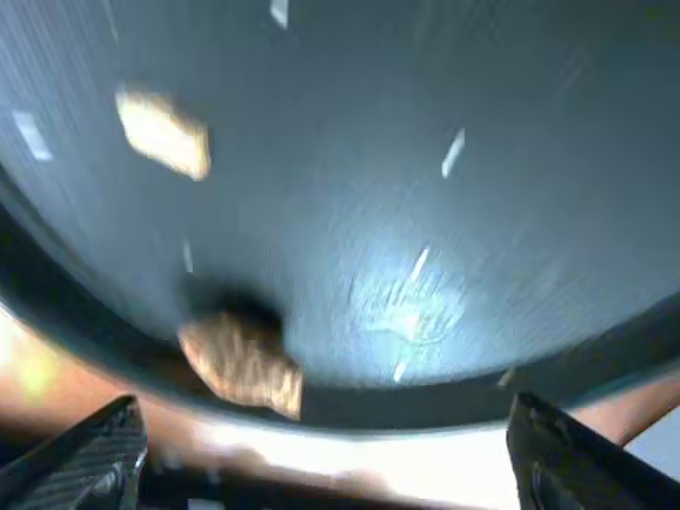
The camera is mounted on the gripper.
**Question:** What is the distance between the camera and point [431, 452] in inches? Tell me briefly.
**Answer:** Maybe 10.5 inches.

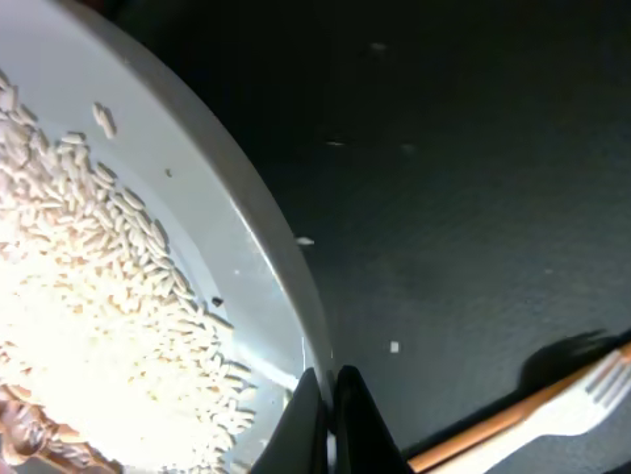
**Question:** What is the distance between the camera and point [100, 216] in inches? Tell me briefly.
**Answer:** Maybe 4.1 inches.

